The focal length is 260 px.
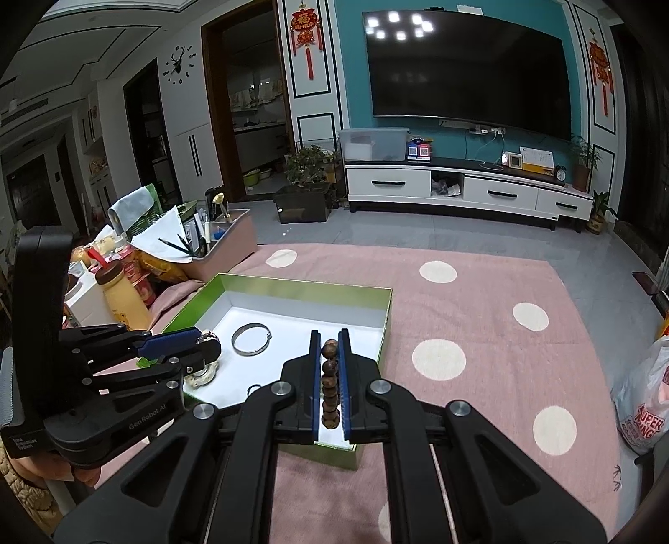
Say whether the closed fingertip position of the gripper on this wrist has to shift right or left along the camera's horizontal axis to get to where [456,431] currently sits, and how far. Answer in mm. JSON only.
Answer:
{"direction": "right", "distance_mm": 33}

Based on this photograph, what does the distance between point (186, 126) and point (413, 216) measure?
2.542m

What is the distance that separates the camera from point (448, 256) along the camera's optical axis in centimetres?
48.6

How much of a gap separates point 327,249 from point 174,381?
1.528 feet

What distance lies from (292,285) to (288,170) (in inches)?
69.98

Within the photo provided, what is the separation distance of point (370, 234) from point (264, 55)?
3625mm

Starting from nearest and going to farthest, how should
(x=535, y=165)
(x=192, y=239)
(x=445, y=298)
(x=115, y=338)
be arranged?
1. (x=115, y=338)
2. (x=445, y=298)
3. (x=192, y=239)
4. (x=535, y=165)

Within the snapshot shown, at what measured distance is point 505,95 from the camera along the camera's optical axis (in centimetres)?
121.5

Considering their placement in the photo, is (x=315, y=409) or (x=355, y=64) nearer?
(x=315, y=409)

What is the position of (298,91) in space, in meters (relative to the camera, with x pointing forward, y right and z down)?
(1.732, -0.267, -1.477)

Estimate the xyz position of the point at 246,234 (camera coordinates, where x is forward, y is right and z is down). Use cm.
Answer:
(56.0, -19.3, -8.5)

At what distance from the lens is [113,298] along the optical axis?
1.090 ft

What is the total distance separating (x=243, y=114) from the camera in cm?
329.1

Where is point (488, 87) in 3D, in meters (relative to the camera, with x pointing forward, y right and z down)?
(1.238, 1.141, -1.337)

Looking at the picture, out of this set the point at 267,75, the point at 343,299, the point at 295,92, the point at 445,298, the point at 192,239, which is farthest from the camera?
the point at 267,75

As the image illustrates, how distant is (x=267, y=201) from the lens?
251.1cm

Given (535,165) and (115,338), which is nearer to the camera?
(115,338)

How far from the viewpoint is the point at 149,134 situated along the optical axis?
2856 mm

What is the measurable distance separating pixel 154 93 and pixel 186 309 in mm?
4486

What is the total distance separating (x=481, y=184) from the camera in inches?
57.44

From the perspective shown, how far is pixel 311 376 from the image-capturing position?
3.38 inches

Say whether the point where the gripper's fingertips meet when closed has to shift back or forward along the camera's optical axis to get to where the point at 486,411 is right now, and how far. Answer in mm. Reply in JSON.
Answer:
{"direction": "forward", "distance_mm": 90}

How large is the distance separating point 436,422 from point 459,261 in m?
0.468

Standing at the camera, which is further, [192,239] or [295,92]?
[295,92]

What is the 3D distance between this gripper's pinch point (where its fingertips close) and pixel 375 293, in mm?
200

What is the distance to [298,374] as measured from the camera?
8.8 centimetres

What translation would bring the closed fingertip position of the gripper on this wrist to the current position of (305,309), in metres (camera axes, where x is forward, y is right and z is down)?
(0.243, -0.038, 0.018)
